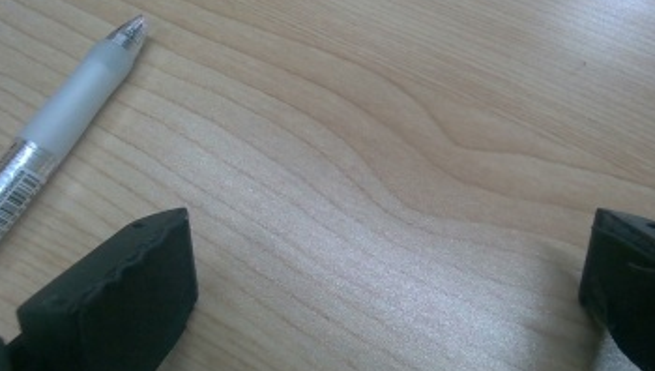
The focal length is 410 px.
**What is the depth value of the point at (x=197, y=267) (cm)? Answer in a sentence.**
The point at (x=197, y=267) has a depth from the camera of 10.3 cm.

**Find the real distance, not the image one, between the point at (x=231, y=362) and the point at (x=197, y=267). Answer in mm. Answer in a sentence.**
A string stretched from the point at (x=231, y=362) to the point at (x=197, y=267) would measure 25 mm.

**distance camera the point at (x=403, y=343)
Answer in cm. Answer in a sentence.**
The camera sees the point at (x=403, y=343) at a depth of 9.1 cm.

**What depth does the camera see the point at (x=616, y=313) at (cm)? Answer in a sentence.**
Along the camera's viewing axis, the point at (x=616, y=313) is 7.2 cm out.

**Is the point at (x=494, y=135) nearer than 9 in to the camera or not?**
yes

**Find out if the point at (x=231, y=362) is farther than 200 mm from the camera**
no

